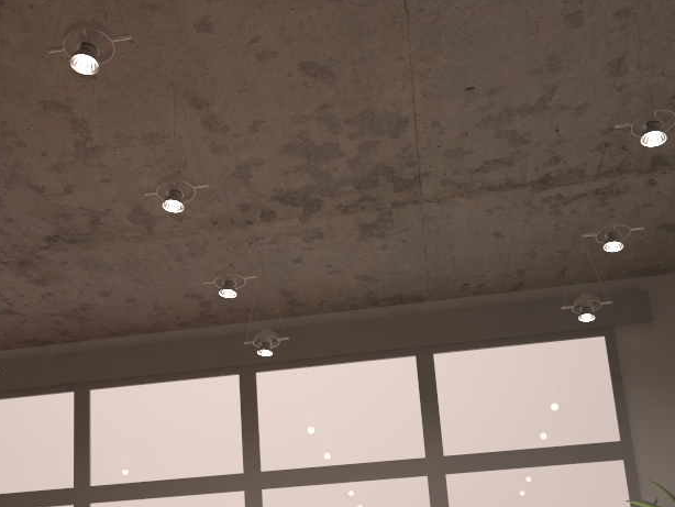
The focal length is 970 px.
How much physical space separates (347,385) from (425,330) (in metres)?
0.53

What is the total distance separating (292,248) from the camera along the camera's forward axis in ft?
15.8

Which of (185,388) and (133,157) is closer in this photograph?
(133,157)

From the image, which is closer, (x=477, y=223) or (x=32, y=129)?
(x=32, y=129)

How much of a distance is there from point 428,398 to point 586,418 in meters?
0.84

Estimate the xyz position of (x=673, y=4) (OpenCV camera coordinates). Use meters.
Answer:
(1.06, -0.78, 3.37)

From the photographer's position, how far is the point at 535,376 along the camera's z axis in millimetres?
5390

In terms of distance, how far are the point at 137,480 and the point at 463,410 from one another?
189cm

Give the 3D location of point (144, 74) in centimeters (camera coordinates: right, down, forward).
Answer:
(-66, -61, 342)

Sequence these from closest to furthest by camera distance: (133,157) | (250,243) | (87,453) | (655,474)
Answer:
1. (133,157)
2. (250,243)
3. (655,474)
4. (87,453)

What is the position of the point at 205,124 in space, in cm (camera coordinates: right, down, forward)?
(-50, -48, 374)

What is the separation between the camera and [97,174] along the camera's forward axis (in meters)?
4.00

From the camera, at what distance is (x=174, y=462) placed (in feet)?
17.8

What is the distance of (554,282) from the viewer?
18.1 ft

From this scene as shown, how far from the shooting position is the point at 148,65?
11.1 feet

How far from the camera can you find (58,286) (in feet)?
16.4

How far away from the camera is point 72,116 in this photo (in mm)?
3601

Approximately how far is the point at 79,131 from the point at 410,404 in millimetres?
2553

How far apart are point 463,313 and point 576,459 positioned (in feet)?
3.29

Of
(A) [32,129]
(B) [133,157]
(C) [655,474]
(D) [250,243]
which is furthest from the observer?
(C) [655,474]

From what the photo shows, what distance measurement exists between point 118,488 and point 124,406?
0.50 metres

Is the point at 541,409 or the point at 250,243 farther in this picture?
the point at 541,409

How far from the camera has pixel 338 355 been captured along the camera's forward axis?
556cm
